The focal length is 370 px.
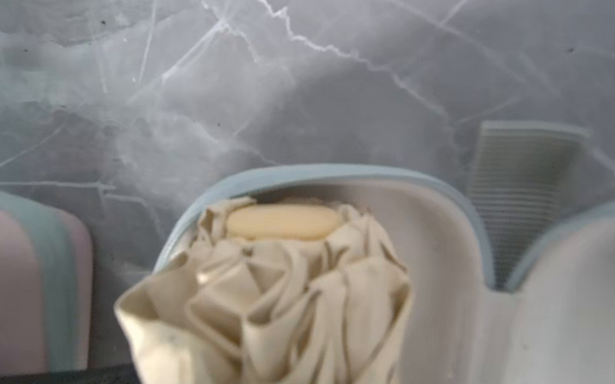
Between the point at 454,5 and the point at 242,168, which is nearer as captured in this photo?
the point at 454,5

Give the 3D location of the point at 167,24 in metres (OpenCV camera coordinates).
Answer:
(-0.047, -0.052, 0.125)

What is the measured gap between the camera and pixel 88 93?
0.138 metres

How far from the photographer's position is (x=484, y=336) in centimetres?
10.2

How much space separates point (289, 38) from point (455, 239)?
0.237 ft

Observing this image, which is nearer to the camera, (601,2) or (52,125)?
(601,2)

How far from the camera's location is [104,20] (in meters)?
0.133

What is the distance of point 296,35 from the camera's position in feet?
0.369

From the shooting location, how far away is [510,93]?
0.322 ft

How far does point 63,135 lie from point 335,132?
4.43 inches

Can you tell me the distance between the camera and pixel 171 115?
128 millimetres

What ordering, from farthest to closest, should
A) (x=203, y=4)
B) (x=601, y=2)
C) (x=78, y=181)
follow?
1. (x=78, y=181)
2. (x=203, y=4)
3. (x=601, y=2)

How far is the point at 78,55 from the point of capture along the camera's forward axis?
138 millimetres

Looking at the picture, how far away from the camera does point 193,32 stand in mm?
122

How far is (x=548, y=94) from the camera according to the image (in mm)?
96

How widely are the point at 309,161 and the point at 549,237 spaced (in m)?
0.066

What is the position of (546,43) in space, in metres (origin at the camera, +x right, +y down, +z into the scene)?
(0.056, -0.032, 0.095)

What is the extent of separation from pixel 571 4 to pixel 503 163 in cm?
3.6

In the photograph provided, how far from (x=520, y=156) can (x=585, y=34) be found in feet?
0.092

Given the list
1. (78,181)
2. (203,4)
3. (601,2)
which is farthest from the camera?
(78,181)

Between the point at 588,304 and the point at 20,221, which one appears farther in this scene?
the point at 20,221

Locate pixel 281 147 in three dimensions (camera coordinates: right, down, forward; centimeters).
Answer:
(-0.8, -1.3, 11.7)

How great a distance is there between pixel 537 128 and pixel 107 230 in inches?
5.83
